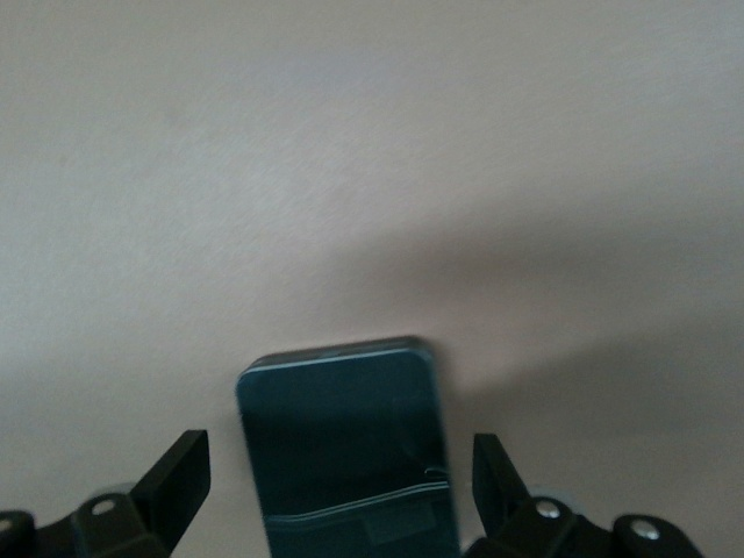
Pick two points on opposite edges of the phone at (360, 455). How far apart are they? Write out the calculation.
Actual span ≈ 7.0 cm
Edge pixels: (253, 471), (444, 444)
Apparent span = √((444 - 253)² + (471 - 444)²) = 193 px
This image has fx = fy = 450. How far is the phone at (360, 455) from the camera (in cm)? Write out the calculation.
Depth = focal length · actual span / apparent span = 450 · 7.0 / 193 = 16.3 cm
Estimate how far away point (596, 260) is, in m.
0.157
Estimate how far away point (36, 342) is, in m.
0.184
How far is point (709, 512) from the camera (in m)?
0.160
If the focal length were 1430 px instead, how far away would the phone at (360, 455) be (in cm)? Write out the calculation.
Depth = focal length · actual span / apparent span = 1430 · 7.0 / 193 = 51.9 cm
